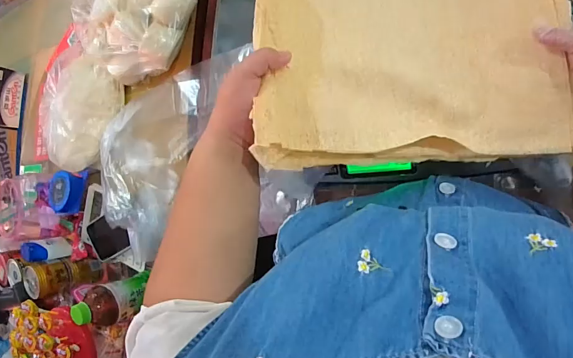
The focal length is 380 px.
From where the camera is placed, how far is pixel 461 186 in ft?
1.291

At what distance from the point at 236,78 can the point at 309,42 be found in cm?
9.3

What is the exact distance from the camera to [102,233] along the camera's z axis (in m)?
0.758

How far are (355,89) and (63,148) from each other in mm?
571

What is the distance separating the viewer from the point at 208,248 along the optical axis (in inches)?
14.16

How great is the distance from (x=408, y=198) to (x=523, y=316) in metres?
0.227

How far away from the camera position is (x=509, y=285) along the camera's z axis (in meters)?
0.211

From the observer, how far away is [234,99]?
0.360 meters

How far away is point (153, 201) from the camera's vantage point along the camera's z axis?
608mm

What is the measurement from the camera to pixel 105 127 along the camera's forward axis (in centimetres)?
67.5

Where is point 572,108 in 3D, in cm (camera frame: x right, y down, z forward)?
(29.3, -7.9, 31.3)

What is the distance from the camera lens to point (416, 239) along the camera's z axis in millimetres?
277

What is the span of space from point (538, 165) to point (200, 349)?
1.469ft

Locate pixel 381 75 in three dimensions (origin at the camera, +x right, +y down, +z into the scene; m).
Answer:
(0.099, -0.111, 0.390)

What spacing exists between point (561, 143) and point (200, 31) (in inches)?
23.46

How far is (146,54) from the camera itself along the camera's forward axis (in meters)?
0.581

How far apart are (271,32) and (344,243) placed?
241 millimetres

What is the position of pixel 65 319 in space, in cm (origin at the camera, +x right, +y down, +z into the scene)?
(-36.2, 21.2, 50.9)
